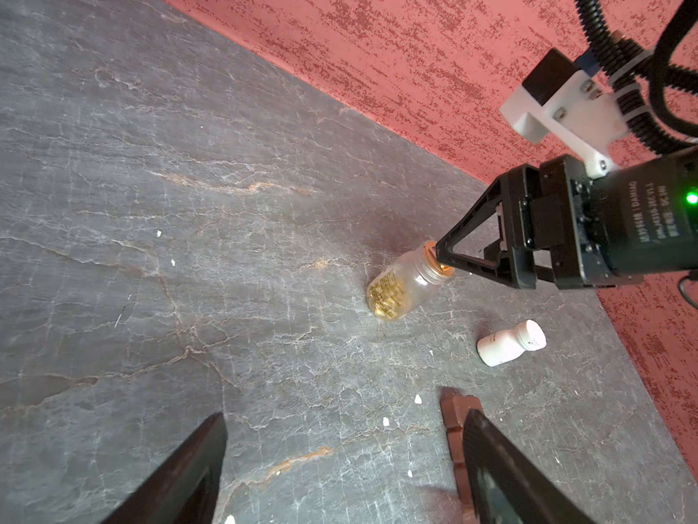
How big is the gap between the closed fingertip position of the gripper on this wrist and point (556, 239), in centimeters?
14.9

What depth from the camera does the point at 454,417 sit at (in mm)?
299

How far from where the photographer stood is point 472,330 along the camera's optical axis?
0.410 meters

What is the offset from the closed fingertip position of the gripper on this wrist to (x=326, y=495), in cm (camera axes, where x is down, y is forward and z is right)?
(11.6, 13.0, -1.5)

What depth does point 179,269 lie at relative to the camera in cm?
25.0

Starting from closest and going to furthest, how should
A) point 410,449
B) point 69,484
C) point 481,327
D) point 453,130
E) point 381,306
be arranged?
point 69,484 → point 410,449 → point 381,306 → point 481,327 → point 453,130

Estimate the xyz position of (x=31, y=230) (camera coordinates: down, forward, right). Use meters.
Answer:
(-0.021, 0.210, -0.231)

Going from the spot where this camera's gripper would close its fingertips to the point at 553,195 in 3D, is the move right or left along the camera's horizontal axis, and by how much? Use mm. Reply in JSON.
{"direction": "right", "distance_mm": 117}

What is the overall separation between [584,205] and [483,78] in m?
0.481

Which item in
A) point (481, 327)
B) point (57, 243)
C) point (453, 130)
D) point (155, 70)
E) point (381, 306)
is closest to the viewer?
point (57, 243)

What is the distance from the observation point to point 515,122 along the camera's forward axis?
20.8cm

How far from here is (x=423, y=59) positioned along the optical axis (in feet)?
1.688

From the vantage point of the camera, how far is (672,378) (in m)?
0.614

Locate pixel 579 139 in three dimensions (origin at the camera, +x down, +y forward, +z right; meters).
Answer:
(-0.073, 0.190, 0.147)

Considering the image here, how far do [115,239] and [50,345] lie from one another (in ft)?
0.275

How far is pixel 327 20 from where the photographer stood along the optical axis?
1.537 ft

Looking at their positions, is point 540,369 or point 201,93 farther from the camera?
point 540,369

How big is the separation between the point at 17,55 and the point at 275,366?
36.3 cm

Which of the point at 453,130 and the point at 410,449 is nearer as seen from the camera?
the point at 410,449

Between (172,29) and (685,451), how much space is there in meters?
1.112

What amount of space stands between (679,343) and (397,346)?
2.279 feet

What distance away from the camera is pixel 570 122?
0.632ft

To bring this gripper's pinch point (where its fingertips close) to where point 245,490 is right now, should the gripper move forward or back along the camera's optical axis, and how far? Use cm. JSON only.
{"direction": "forward", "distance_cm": 10.7}

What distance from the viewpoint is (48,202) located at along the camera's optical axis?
0.224 metres

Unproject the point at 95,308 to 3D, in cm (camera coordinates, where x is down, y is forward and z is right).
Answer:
(3.1, 20.7, -18.1)

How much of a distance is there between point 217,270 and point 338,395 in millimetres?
153

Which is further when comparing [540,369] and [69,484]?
[540,369]
